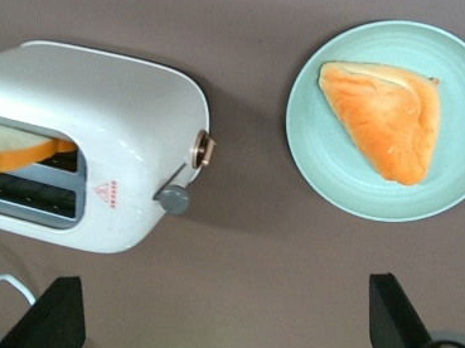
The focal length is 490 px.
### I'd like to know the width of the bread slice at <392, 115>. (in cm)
9.6cm

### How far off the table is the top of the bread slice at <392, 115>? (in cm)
4.6cm

